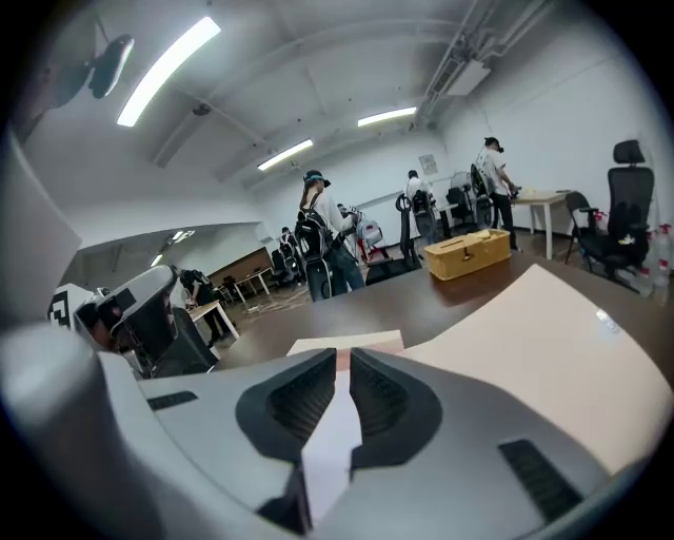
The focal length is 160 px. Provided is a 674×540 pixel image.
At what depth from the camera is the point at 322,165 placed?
3.804 meters

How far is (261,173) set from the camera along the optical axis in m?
3.607

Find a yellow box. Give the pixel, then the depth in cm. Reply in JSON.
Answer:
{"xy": [469, 254], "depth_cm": 41.6}

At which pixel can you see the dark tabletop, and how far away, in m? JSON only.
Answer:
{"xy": [421, 307], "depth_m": 0.391}

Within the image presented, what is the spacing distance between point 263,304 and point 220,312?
1.544m

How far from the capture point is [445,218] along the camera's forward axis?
3.089 m

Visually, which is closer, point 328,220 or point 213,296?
point 328,220

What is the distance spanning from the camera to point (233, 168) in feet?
9.353

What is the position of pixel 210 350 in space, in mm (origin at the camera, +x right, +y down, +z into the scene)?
(-690, 420, 645)

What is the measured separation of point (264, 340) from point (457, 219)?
4.888 metres

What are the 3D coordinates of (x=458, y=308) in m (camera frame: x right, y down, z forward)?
(0.277, 0.090, 0.323)

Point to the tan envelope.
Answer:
(527,339)

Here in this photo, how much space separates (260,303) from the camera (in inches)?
153.86

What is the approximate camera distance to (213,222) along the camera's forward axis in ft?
8.770

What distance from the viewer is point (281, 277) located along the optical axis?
4.646 metres

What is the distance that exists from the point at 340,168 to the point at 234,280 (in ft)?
15.411

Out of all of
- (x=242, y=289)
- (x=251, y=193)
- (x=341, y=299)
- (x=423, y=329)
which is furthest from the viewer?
(x=242, y=289)

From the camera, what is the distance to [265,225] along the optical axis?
4.392m

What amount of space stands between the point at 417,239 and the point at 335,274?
3.585 m

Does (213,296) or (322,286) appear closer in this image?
(322,286)
